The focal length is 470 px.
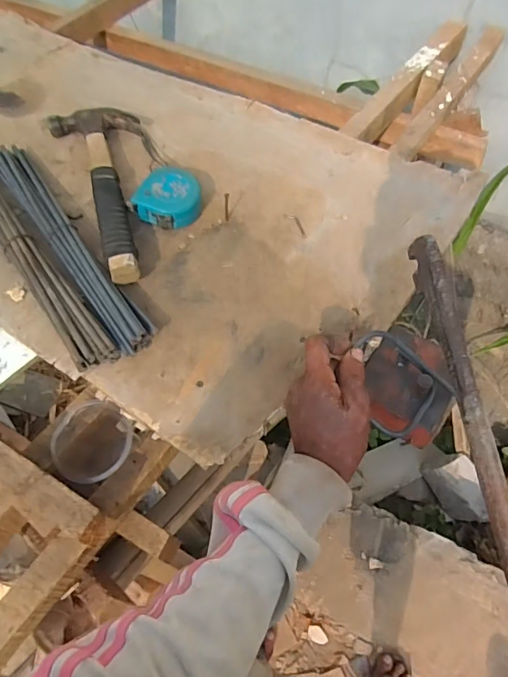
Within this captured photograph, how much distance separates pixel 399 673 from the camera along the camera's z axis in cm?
113.5

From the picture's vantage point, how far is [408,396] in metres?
0.478

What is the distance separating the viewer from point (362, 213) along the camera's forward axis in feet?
1.972

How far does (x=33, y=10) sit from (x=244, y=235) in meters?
1.122

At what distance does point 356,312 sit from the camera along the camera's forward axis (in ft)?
1.744

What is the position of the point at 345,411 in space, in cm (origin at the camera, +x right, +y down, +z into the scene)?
(8.0, 6.3, 40.8)

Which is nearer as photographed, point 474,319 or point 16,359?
point 16,359

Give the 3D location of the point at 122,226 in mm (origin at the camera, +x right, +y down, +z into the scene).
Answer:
(-158, -134, 563)

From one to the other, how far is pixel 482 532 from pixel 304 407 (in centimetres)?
149.5

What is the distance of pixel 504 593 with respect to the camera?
1.231m

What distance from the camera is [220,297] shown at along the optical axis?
1.802ft

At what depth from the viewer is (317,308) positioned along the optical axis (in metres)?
0.533

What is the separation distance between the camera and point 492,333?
4.827ft

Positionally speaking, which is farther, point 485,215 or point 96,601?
point 485,215

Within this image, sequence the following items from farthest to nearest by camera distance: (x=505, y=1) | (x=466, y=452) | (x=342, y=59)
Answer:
(x=466, y=452)
(x=342, y=59)
(x=505, y=1)

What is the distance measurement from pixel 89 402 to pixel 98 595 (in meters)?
0.206

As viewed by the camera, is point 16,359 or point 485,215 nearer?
point 16,359

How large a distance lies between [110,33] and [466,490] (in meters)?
1.741

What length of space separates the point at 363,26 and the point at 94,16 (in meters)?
0.650

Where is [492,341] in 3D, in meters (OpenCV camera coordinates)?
(0.763, 0.009, 1.492)

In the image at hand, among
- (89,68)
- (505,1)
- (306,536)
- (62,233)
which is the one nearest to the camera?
(306,536)

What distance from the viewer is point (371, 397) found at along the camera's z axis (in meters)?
0.482

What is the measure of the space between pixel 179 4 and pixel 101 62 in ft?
2.123
